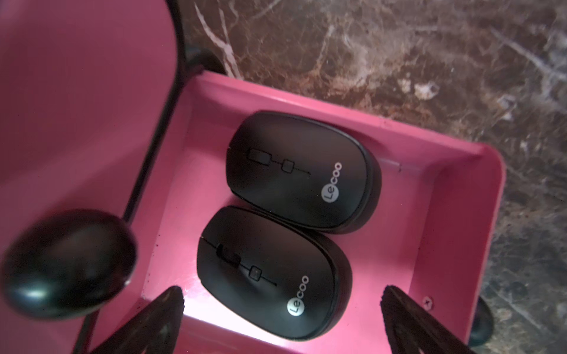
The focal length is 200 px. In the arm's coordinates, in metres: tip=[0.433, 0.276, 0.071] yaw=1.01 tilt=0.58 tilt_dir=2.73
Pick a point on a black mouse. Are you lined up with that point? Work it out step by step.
Black mouse: at (276, 272)
Spot straight below the gripper: (283, 287)
Gap right in the picture ~ -0.004 m
Gap up in the picture ~ 0.007 m
Picture right, in the arm's axes = (cos(yaw), sin(yaw)) = (cos(1.01), sin(1.01)) = (0.532, 0.847)
Picture up, in the arm's axes = (-sin(yaw), cos(yaw)) = (-0.847, 0.532)
Move = gap right * picture right + gap up * picture up = -0.004 * (0.532, 0.847) + 0.007 * (-0.847, 0.532) = (-0.008, 0.000) m
New position = tip + move = (0.433, 0.276) + (-0.008, 0.000) = (0.425, 0.276) m
Distance to move = sqrt((-0.008)**2 + 0.000**2) = 0.008 m
Lined up (within 0.02 m)? 0.008 < 0.02, so yes
